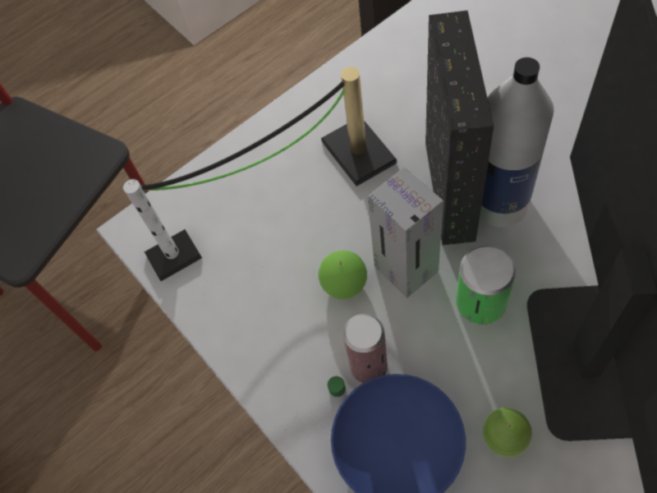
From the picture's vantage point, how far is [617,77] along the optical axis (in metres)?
0.847

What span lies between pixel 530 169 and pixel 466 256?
5.91 inches

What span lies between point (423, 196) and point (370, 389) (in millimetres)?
273

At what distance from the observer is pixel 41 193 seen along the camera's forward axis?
5.839 feet

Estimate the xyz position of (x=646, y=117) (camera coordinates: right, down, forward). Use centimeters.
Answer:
(33.1, -13.4, 76.3)

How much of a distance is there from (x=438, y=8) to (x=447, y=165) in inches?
21.26

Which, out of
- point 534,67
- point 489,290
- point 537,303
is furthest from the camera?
point 537,303

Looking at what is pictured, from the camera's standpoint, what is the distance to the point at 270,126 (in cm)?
127.4

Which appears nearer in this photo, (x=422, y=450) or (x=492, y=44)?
(x=422, y=450)

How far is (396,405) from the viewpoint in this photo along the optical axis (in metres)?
1.010

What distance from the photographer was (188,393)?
198.3cm

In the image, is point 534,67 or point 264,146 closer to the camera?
point 534,67

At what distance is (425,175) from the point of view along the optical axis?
119.4 cm

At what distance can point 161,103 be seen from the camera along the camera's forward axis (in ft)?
8.154

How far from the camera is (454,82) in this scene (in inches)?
35.97

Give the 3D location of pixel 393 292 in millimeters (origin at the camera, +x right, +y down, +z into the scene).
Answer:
(98, 70, 1100)

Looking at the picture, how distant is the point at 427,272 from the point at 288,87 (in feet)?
5.007
